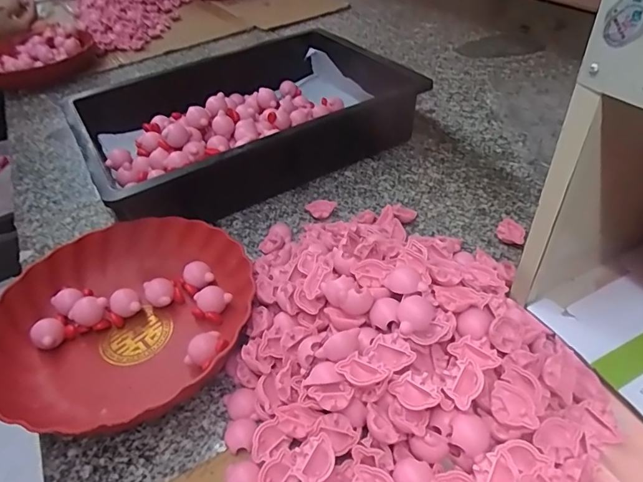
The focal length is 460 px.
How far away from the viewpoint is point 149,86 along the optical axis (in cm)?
70.7

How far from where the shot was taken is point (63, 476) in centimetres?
35.5

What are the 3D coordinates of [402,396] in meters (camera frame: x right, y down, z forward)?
(0.060, 0.115, 0.340)

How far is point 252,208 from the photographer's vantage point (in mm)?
588

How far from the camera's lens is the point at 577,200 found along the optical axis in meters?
0.35

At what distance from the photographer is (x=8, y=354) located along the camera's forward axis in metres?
0.41

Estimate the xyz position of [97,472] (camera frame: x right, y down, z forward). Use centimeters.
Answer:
(-17.3, 17.8, 35.6)

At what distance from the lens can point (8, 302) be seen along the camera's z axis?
43.1 centimetres

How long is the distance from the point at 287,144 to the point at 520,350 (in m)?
0.35

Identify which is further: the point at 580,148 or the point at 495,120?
the point at 495,120

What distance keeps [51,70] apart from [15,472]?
2.261 ft

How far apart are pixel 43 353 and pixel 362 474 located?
1.041ft

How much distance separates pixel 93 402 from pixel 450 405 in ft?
1.00

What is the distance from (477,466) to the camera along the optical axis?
1.013 feet

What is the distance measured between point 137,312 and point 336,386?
0.23 m

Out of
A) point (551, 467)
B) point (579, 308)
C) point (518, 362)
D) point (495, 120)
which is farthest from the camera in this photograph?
point (495, 120)

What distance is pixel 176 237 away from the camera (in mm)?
507

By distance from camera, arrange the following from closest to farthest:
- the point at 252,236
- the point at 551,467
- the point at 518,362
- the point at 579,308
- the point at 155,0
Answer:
the point at 551,467
the point at 518,362
the point at 579,308
the point at 252,236
the point at 155,0

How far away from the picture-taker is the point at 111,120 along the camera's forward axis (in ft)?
2.19

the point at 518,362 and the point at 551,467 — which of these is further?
the point at 518,362

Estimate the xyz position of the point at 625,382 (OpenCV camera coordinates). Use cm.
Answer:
(23.6, 11.0, 35.8)

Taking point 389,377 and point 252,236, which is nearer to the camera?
point 389,377

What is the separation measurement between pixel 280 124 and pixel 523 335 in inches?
16.58
